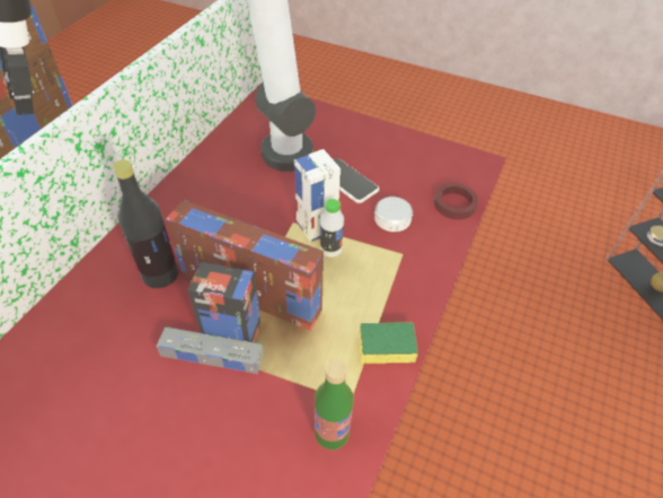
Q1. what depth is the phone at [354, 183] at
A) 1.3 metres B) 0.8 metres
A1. A

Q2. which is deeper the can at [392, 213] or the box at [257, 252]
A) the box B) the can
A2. B

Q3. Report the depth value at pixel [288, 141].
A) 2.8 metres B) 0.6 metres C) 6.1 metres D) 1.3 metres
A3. D

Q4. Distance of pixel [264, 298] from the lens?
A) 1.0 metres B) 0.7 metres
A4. A

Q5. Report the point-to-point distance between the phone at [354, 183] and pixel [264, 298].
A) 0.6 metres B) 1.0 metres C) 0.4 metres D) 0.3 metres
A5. C

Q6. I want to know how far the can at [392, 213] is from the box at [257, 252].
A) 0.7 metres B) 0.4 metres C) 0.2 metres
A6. B

